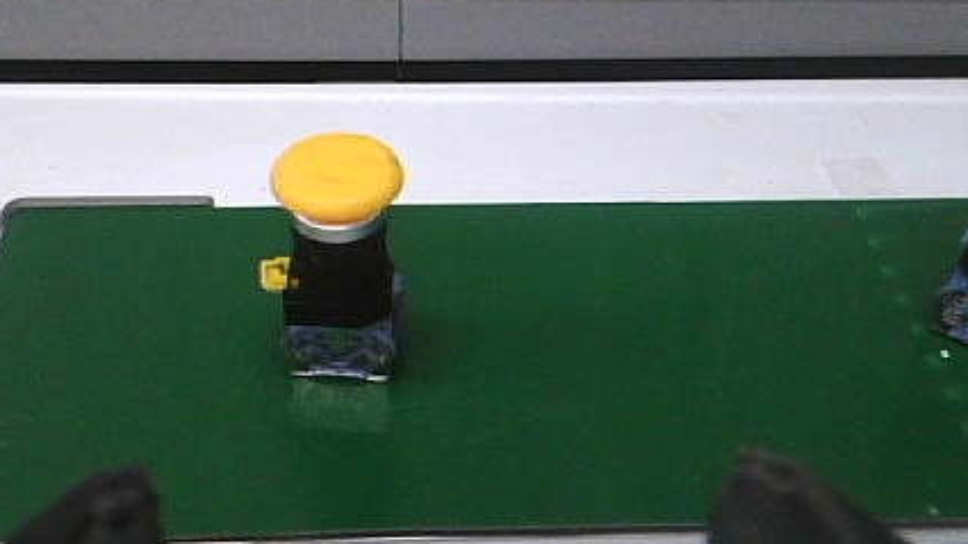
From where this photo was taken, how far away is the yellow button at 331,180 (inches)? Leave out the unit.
12.5
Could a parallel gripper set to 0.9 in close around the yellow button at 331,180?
No.
